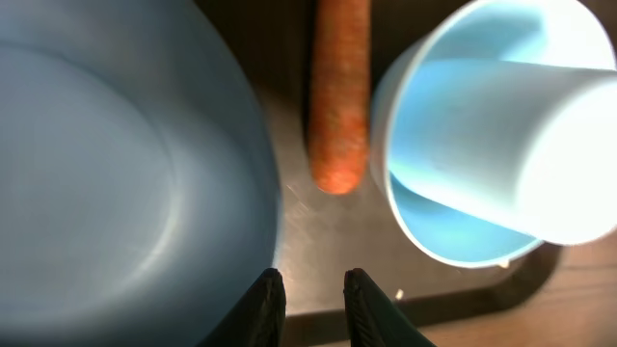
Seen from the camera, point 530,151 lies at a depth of 9.5 cm.
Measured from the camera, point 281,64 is 14.5 cm away.
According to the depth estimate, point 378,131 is 13.2 cm from the camera.
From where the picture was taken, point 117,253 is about 14.8 cm away.
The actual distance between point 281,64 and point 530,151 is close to 10.5 cm.
